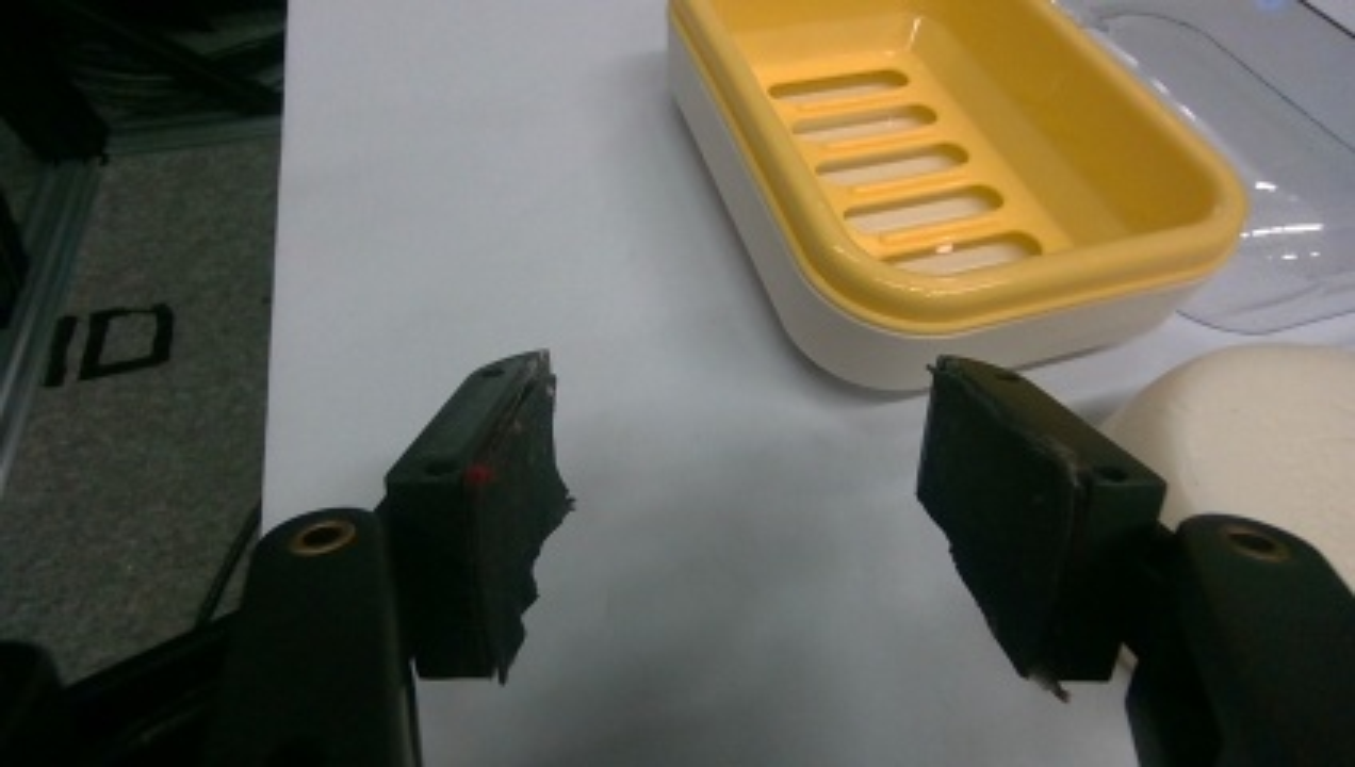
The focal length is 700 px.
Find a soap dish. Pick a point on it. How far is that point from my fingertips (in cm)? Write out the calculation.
Where the fingertips would meet: at (736, 430), depth ≈ 11.4 cm
Soap dish: at (941, 177), depth ≈ 17.7 cm
Ahead = object depth − fingertip depth = 17.7 − 11.4 = 6.3 cm
Right of the fingertips ≈ 5.8 cm
Down from the fingertips ≈ -6.0 cm
Straight-line distance = √(ahead² + right² + down²) = √(6.3² + 5.8² + (-6.0)²) = 10.5 cm
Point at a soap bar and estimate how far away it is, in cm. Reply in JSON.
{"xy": [1263, 436], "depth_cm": 10.8}
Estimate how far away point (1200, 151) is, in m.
0.14
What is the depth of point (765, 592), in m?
0.13
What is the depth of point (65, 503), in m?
0.81
